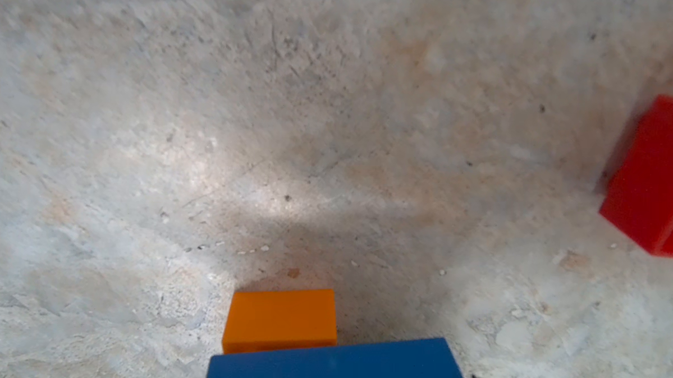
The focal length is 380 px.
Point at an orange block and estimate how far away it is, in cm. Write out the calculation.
Position in the image: (280, 320)
Endpoints: (226, 323), (336, 316)
Span in pixels = √((336 − 226)² + (323 − 316)²) = 110 px
Actual span ≈ 3.1 cm
Depth = focal length × actual span ÷ span in pixels = 380 × 3.1 ÷ 110 = 10.7 cm
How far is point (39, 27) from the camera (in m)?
0.089
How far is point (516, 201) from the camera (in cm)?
11.0
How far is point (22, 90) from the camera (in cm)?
9.5
